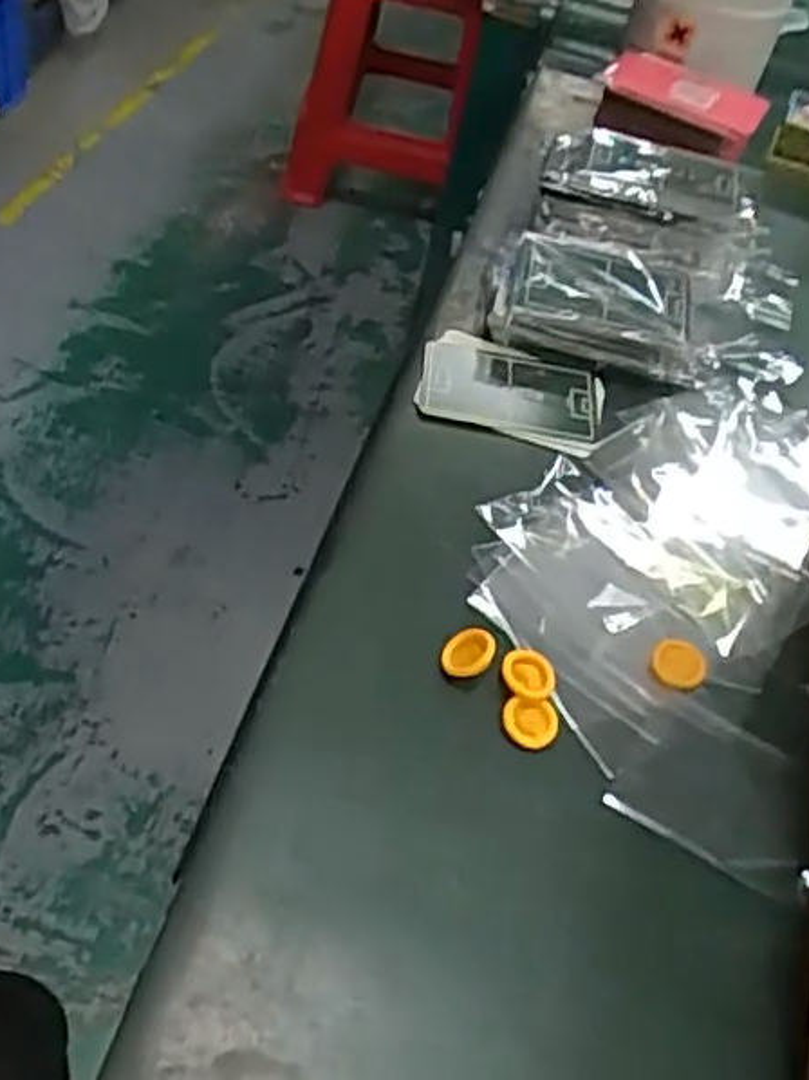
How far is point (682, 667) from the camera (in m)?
0.384
